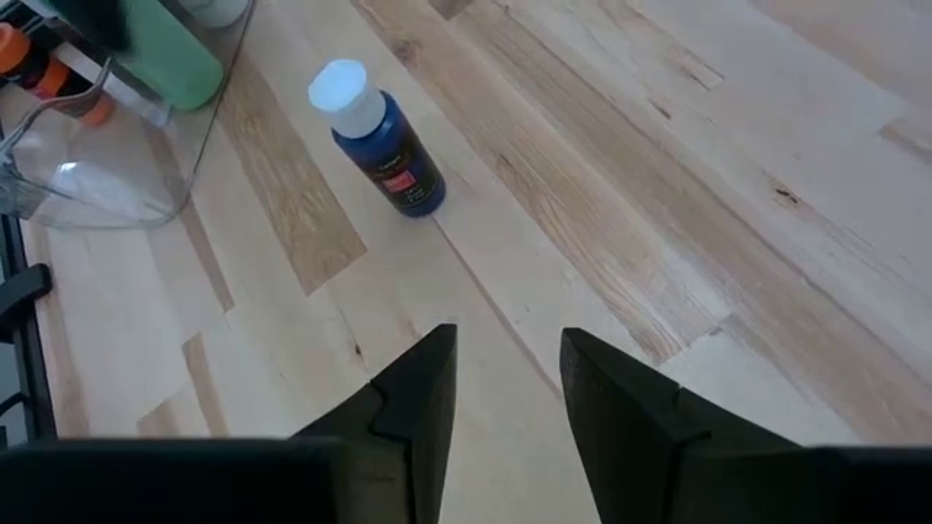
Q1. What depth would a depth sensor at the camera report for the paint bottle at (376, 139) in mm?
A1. 212

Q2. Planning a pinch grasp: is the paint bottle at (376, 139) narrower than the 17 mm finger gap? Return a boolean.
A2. false

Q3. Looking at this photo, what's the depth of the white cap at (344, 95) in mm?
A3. 193

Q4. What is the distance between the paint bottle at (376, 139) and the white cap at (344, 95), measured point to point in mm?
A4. 25

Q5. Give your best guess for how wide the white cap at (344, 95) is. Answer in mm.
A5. 22

